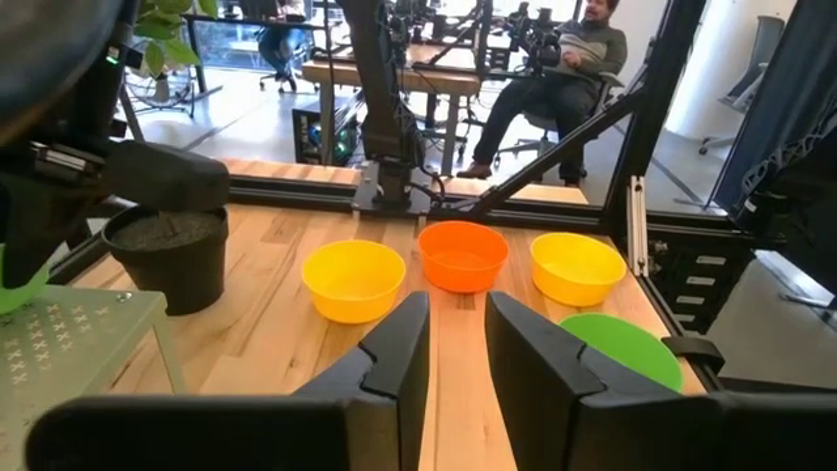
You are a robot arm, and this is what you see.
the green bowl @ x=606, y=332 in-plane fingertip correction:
Right by 18.5 cm; down by 19.0 cm.
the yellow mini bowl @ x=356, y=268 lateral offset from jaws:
Left by 9.4 cm.
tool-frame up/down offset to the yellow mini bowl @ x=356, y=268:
Down by 16.3 cm.
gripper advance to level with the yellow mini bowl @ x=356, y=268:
39.8 cm.
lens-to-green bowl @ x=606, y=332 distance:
44.8 cm.
